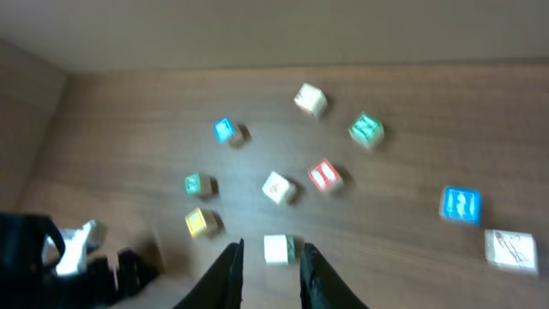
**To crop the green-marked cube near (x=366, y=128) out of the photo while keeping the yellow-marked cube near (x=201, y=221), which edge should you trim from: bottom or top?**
top

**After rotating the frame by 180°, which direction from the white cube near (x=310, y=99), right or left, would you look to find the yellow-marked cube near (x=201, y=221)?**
right

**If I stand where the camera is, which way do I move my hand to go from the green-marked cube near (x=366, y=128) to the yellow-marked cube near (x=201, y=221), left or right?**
left

